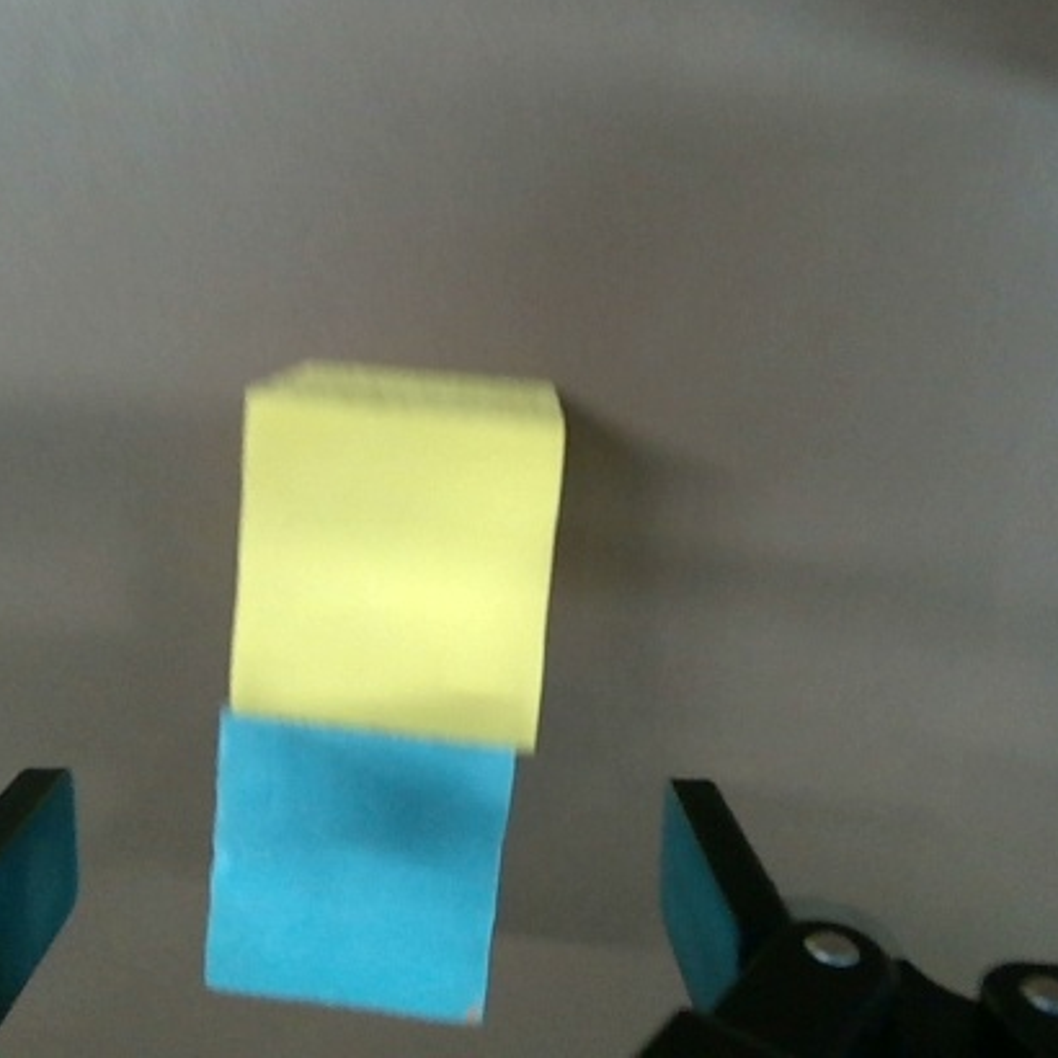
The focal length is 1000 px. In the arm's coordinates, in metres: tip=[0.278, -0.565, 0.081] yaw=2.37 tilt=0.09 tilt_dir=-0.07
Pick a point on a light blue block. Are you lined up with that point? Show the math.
Light blue block: at (354, 865)
Where the gripper would land: (385, 773)
Gap right in the image ≈ -0.007 m
Gap up in the image ≈ -0.018 m
Image right, in the arm's axes = (cos(yaw), sin(yaw)) = (cos(2.37), sin(2.37)) = (-0.717, 0.697)
Image up, in the arm's axes = (-sin(yaw), cos(yaw)) = (-0.697, -0.717)
Move = gap right × image right + gap up × image up = -0.007 × (-0.717, 0.697) + (-0.018) × (-0.697, -0.717) = (0.018, 0.008) m
New position = tip + move = (0.278, -0.565) + (0.018, 0.008) = (0.296, -0.557) m
Length of the move = √(0.018² + 0.008²) = 0.01970 m
Lined up (within 0.02 m)? 0.01970 < 0.02, so yes
